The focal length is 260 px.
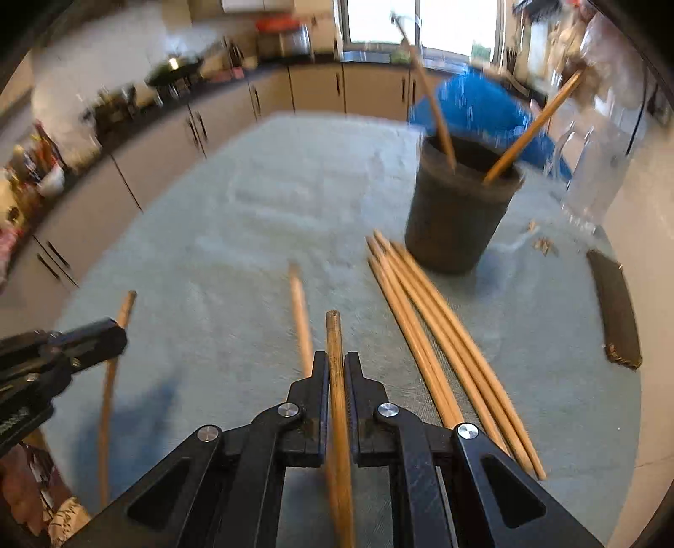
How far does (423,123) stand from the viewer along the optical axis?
532 millimetres

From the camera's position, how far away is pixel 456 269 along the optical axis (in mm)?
199

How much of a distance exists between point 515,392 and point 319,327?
0.159m

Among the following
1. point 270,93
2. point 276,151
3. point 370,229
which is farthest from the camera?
point 270,93

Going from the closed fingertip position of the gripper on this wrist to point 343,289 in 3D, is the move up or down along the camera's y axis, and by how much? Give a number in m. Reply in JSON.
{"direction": "up", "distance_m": 0.038}

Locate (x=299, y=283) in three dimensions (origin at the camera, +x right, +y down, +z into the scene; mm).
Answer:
(-26, -6, 210)

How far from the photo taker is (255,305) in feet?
0.659

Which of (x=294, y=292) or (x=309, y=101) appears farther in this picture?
(x=309, y=101)

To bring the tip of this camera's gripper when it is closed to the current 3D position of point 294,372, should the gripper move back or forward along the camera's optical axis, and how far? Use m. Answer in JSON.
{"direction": "forward", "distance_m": 0.039}

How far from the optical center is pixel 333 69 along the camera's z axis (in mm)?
1053

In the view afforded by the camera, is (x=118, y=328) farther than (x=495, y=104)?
No

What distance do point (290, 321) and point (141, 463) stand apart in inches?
6.80

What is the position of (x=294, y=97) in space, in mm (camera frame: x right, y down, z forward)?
(-238, -1232, 1292)

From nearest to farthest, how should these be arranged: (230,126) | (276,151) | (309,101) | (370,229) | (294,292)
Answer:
1. (294,292)
2. (370,229)
3. (276,151)
4. (230,126)
5. (309,101)

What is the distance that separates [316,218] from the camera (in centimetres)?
25.6

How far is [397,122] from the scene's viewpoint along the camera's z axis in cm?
119.3

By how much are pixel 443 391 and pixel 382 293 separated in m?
0.088

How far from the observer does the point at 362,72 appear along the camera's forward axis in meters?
1.016

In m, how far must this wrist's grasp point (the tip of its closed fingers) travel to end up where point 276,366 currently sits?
0.060

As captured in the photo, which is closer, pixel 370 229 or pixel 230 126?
pixel 370 229

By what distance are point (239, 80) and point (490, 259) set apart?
1364 mm

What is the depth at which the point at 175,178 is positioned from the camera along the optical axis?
87.6 cm

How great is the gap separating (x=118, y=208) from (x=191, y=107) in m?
0.515

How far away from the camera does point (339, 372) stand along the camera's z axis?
0.365 feet

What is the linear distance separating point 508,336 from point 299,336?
166 mm

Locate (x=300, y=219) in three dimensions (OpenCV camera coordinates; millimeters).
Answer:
(-31, -73, 256)

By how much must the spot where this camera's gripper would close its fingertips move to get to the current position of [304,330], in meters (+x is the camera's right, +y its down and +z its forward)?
(-0.021, -0.008, 0.055)
